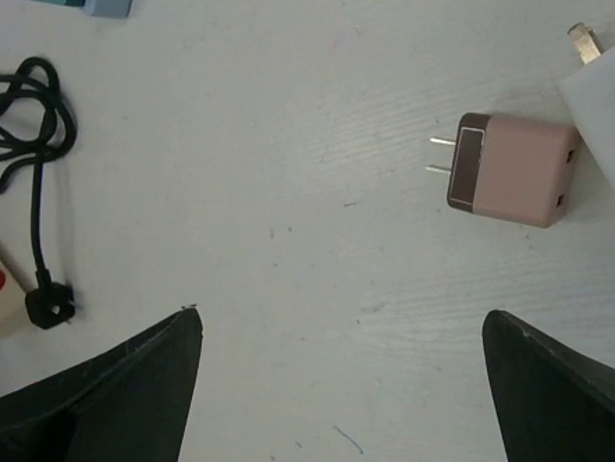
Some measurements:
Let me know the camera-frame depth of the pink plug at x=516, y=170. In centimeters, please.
About 21 centimeters
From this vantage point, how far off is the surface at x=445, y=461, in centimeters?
About 29 centimeters
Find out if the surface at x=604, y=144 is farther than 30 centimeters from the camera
No
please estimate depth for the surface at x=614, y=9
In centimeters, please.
About 21 centimeters
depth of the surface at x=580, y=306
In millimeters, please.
About 235 millimeters
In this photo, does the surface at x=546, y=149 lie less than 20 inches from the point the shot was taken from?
Yes
